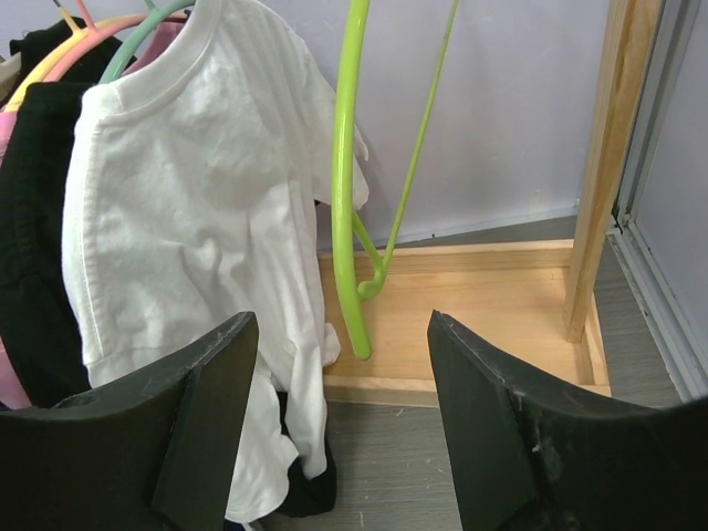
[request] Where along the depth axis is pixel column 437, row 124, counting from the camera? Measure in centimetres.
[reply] 62.9 cm
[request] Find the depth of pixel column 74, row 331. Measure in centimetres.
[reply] 26.1 cm
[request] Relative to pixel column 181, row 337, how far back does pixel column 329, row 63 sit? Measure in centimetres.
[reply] 28.3 cm
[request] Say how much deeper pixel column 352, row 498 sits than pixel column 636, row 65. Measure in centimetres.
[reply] 25.8 cm
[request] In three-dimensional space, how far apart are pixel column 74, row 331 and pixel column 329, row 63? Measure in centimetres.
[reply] 45.7 cm
